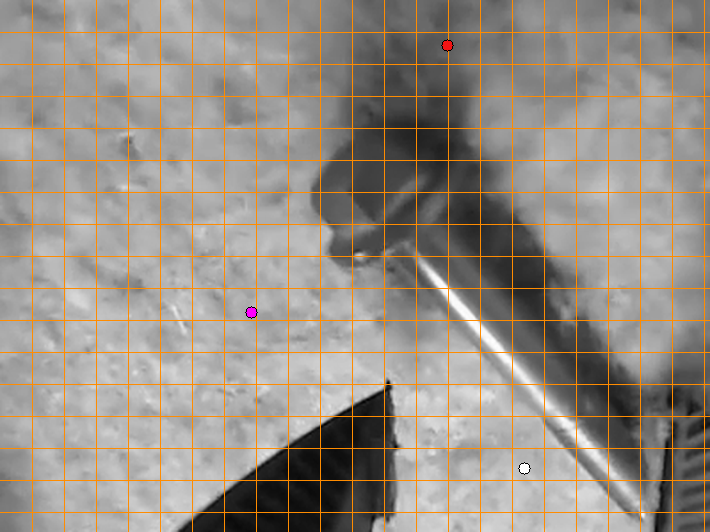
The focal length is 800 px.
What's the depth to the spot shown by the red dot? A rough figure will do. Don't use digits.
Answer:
Ten centimetres.
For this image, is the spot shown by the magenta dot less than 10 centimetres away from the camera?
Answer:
No.
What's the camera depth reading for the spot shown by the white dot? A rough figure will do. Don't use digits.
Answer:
Thirteen centimetres.
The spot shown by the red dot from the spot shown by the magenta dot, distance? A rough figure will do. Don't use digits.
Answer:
Six centimetres.
